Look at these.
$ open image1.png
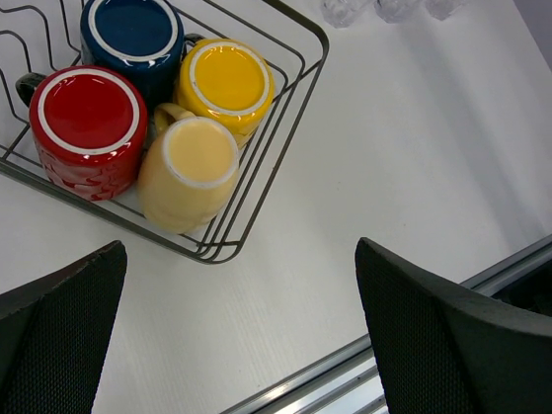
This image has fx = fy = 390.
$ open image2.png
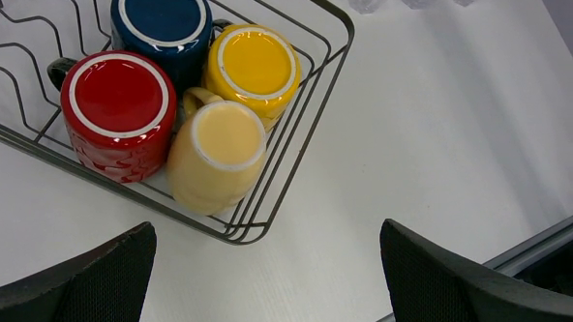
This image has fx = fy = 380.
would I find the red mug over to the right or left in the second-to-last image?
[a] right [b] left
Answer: b
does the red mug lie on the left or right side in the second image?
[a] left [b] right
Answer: a
